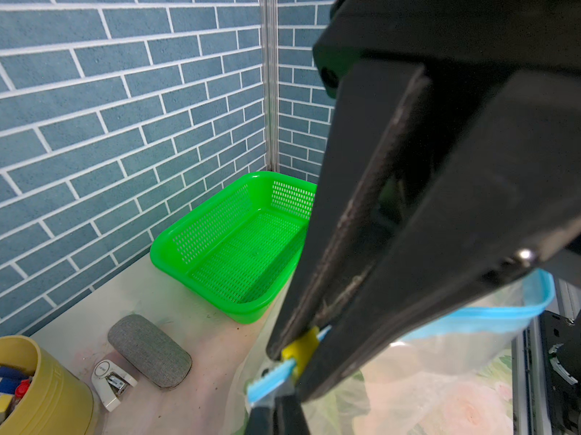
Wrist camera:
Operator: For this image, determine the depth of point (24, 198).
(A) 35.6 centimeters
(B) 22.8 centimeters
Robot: (A)
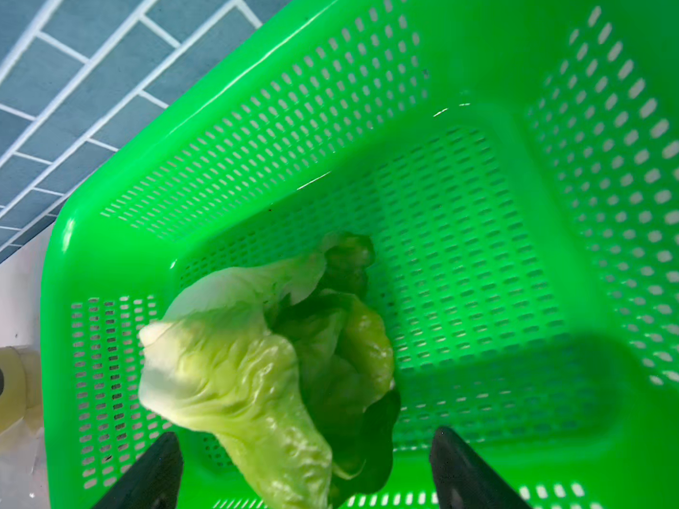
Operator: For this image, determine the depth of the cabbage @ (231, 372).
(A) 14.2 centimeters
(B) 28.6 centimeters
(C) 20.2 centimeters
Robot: (A)
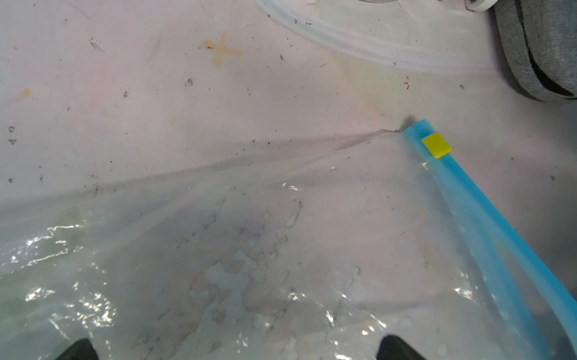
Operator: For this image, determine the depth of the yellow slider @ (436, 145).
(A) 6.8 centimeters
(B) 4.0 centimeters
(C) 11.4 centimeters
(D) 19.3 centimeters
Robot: (D)
